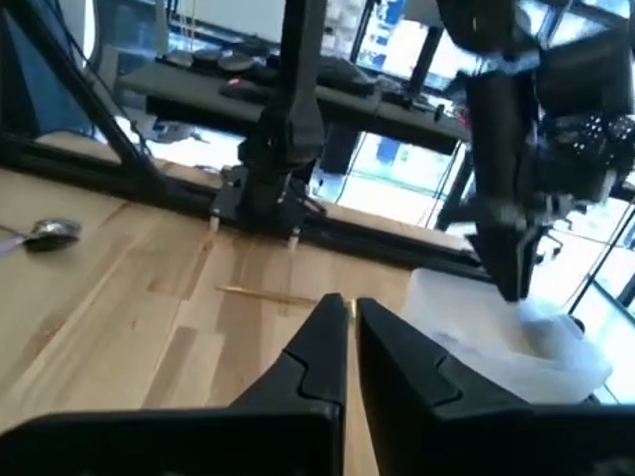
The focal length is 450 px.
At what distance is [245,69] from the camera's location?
1160 millimetres

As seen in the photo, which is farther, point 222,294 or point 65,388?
point 222,294

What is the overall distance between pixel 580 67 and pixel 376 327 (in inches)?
14.11

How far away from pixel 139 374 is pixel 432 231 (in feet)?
1.86

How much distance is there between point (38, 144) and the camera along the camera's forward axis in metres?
0.61

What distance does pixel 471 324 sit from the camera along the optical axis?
1.795ft

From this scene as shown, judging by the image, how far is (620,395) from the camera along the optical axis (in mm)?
2114

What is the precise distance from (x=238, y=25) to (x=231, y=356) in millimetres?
2785

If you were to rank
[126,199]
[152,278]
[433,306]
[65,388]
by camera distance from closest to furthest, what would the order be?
1. [65,388]
2. [152,278]
3. [433,306]
4. [126,199]

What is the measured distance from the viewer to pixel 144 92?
0.90 meters

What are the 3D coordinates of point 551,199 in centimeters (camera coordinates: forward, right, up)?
(38.2, 20.0, 3.2)

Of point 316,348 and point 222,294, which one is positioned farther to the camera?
point 222,294

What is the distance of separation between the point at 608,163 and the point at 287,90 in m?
0.34

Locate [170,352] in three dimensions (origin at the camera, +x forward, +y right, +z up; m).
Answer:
(0.380, -0.125, -0.097)

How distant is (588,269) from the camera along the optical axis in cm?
332.5

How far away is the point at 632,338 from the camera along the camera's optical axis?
2716 millimetres

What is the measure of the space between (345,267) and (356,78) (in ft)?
1.95

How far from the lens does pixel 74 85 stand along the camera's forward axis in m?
0.52

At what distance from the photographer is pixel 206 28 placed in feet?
9.06

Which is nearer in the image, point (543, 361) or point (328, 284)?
point (543, 361)

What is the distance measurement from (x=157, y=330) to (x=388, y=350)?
364mm

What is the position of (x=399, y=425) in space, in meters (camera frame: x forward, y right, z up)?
(0.071, 0.013, -0.030)

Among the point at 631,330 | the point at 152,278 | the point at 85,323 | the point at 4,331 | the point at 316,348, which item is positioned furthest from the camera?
the point at 631,330
